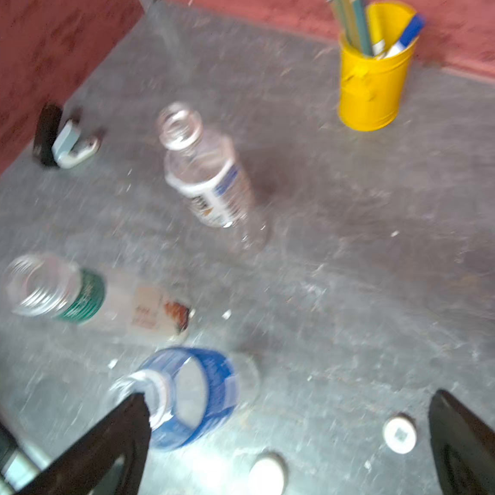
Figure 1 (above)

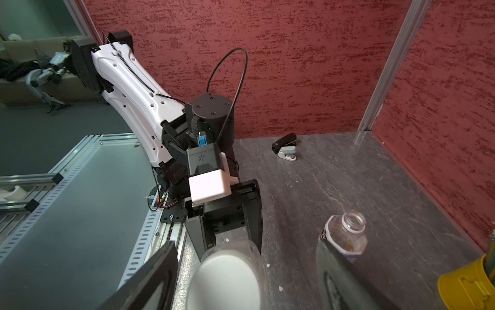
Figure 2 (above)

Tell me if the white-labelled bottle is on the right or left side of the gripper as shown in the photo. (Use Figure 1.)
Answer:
left
